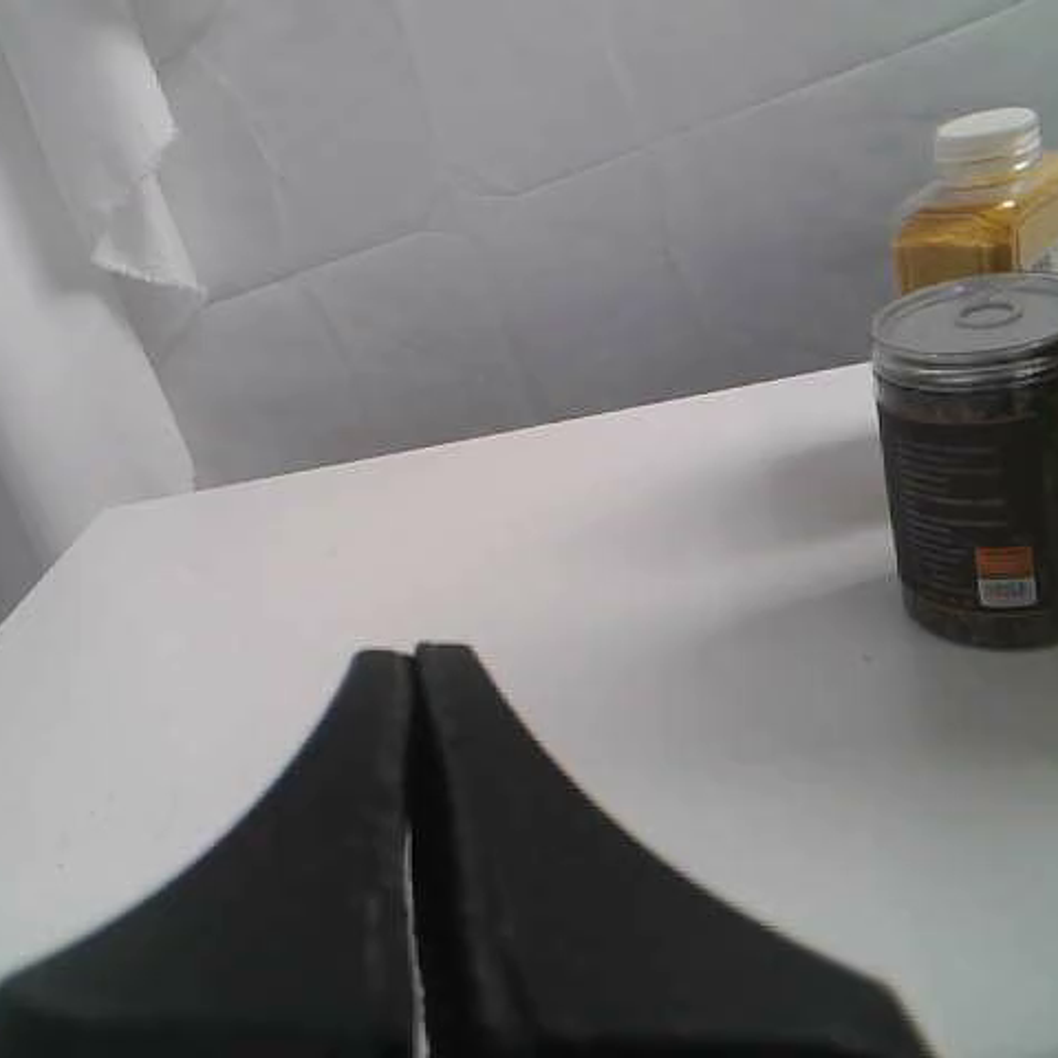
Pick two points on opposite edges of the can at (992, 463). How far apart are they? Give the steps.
Real size ≈ 13.3 cm
Edge pixels: (986, 275), (999, 649)
Size in pixels = √((999 − 986)² + (649 − 275)²) = 374 px
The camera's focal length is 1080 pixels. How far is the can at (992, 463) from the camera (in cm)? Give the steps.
Depth = focal length × real size / size in pixels = 1080 × 13.3 / 374 = 38.4 cm
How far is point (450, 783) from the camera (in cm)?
8.8
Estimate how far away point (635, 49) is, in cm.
71.7
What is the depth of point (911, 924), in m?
0.315
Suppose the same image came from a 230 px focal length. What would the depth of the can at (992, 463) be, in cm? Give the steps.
Depth = focal length × real size / size in pixels = 230 × 13.3 / 374 = 8.2 cm
